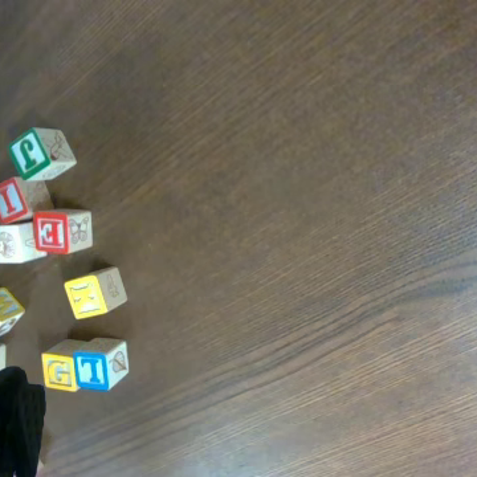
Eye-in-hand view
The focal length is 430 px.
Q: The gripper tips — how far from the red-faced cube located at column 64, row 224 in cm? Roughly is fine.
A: 27
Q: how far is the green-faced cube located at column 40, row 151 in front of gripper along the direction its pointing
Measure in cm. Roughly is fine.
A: 24
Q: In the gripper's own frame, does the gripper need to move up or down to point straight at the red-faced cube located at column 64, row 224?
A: down
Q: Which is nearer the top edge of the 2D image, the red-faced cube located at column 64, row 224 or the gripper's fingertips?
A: the red-faced cube located at column 64, row 224
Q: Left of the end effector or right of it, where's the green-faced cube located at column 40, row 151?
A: left
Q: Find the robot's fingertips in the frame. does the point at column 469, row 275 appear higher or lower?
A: higher
